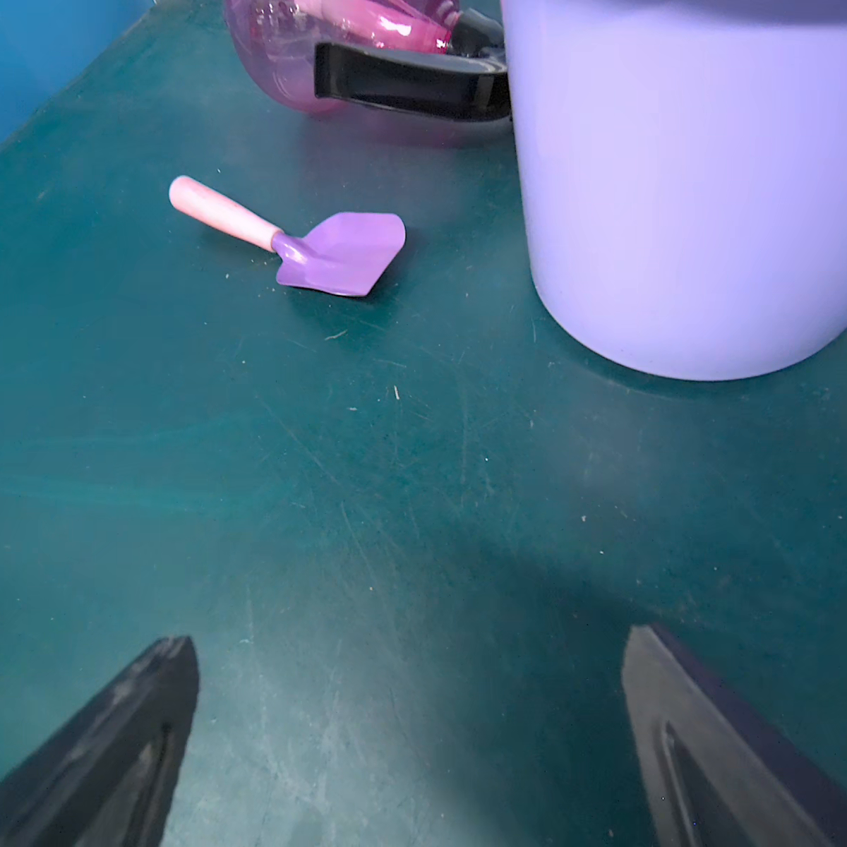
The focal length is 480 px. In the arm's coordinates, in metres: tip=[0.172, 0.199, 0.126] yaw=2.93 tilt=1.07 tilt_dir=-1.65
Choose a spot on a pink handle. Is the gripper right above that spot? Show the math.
Pink handle: at (225, 214)
Where the gripper would land: (468, 714)
Gap right in the image ~ -0.148 m
Gap up in the image ~ 0.287 m
Image right, in the arm's axes = (cos(yaw), sin(yaw)) = (cos(2.93), sin(2.93)) = (-0.978, 0.210)
Image up, in the arm's axes = (-sin(yaw), cos(yaw)) = (-0.210, -0.978)
Move = gap right * image right + gap up * image up = -0.148 * (-0.978, 0.210) + 0.287 * (-0.210, -0.978) = (0.084, -0.312) m
Goal = tip + move = (0.172, 0.199) + (0.084, -0.312) = (0.256, -0.113) m
Distance to move = sqrt(0.084**2 + (-0.312)**2) = 0.323 m
Lined up (within 0.02 m)? 0.323 >= 0.02, so no
